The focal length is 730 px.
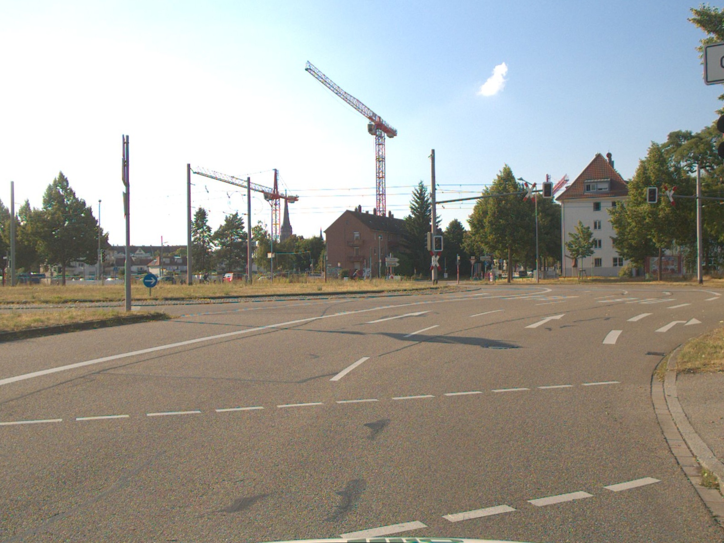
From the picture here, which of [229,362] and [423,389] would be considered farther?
[229,362]

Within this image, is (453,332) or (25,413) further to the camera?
(453,332)

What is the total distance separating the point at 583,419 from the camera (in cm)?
745

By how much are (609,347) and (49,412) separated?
33.0ft

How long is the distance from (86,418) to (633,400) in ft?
20.0

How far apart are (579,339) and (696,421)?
7.94 meters

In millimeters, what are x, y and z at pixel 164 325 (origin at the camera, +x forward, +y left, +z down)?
(19088, 5142, 1335)

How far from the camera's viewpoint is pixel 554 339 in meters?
15.4

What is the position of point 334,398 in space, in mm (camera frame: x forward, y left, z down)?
(8621, 320, 1429)

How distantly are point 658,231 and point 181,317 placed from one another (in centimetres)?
4920

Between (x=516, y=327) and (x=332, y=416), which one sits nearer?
(x=332, y=416)

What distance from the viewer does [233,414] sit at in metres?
7.76

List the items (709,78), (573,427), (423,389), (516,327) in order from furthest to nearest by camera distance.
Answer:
1. (516,327)
2. (423,389)
3. (709,78)
4. (573,427)

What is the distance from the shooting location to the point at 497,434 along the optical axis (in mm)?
6833

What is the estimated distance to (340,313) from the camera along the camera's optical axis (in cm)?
2341

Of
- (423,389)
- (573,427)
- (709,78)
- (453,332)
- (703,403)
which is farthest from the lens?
(453,332)

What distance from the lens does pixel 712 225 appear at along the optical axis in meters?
61.9

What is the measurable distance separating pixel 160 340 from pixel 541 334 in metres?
8.33

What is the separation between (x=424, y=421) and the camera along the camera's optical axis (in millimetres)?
7386

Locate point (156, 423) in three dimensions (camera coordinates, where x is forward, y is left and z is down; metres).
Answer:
(7.19, 2.02, 1.42)

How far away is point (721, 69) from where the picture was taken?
25.0 ft

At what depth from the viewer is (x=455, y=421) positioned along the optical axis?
24.0ft

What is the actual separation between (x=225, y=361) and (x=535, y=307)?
1564 centimetres
